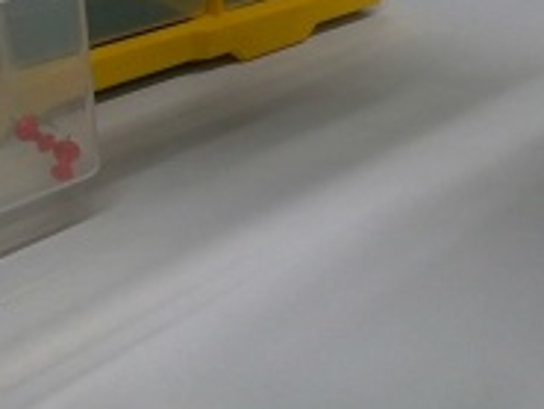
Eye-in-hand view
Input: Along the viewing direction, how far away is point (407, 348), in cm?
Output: Maybe 19.4 centimetres.
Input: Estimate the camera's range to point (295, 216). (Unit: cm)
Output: Depth: 24.5 centimetres.
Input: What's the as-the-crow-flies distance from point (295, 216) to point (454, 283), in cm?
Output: It's about 6.3 centimetres.
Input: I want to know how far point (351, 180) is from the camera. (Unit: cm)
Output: It's roughly 26.7 centimetres from the lens.
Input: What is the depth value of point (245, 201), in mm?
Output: 252 millimetres or so.
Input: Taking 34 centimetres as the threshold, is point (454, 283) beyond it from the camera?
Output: no
